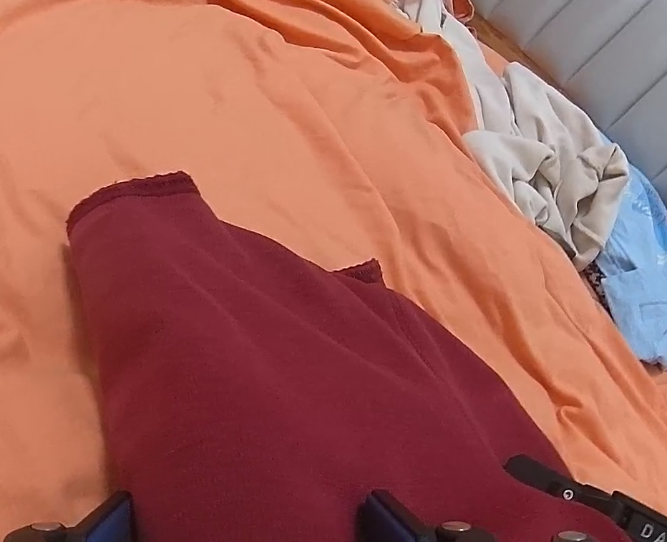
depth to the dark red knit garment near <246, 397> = 15.3 cm
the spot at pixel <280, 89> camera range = 48.5 cm
